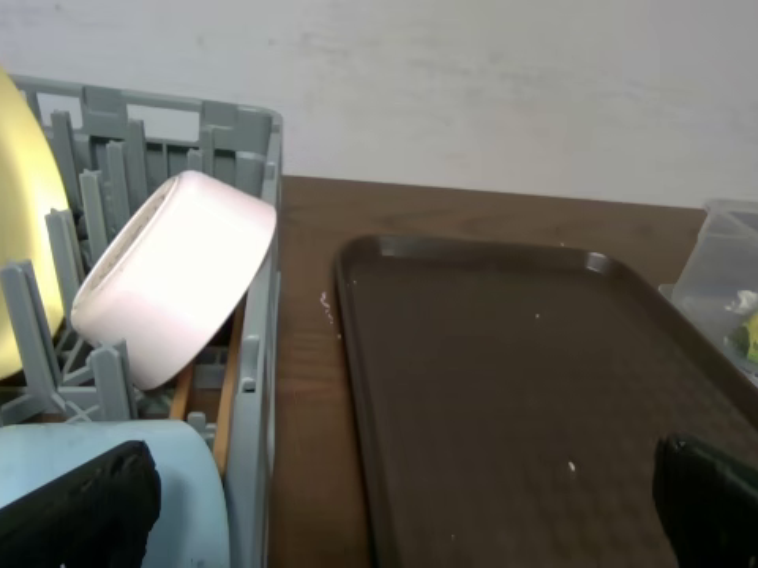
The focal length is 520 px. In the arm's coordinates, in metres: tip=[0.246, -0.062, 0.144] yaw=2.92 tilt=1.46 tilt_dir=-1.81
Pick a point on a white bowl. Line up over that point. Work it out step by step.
White bowl: at (174, 276)
Where the gripper would land: below the picture
Offset right in the picture ≈ -0.091 m
Offset up in the picture ≈ 0.133 m
Picture right, in the arm's axes = (cos(yaw), sin(yaw)) = (cos(2.92), sin(2.92)) = (-0.976, 0.220)
Picture up, in the arm's axes = (-sin(yaw), cos(yaw)) = (-0.220, -0.976)
Move = offset right × picture right + offset up × picture up = -0.091 × (-0.976, 0.220) + 0.133 × (-0.220, -0.976) = (0.060, -0.150) m
Target = tip + move = (0.246, -0.062) + (0.060, -0.150) = (0.306, -0.212) m
Distance to move = √(0.060² + (-0.150)²) = 0.162 m
Lined up before the move (within 0.02 m)? 0.162 ≥ 0.02, so no
